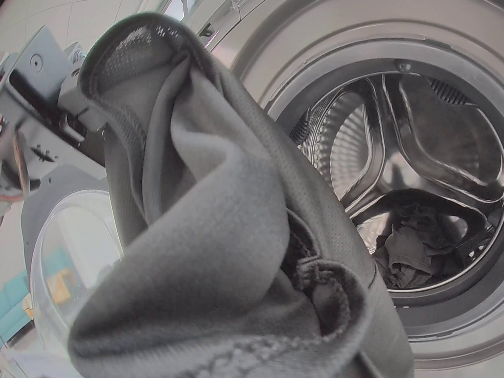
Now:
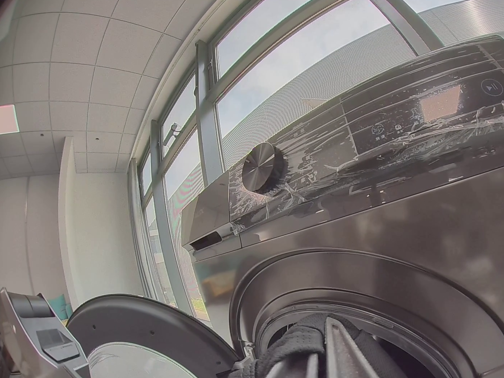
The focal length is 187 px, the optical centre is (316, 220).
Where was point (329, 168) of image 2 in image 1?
out of view
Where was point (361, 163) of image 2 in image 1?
out of view
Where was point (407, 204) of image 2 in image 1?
out of view
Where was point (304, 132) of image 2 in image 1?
out of view
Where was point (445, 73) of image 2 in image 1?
out of view
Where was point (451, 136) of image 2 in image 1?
out of view
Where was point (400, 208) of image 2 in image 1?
out of view
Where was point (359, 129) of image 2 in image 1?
out of view
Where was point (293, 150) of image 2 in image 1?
out of view
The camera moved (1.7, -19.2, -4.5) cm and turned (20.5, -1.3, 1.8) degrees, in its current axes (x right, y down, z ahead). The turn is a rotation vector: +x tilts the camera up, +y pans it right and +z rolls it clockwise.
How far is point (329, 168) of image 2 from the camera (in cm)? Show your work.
Same point in image 1: out of view, so can't triangulate
Estimated depth ≈ 16.5 cm
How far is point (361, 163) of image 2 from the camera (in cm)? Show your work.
Same point in image 1: out of view, so can't triangulate
Estimated depth ≈ 15.0 cm
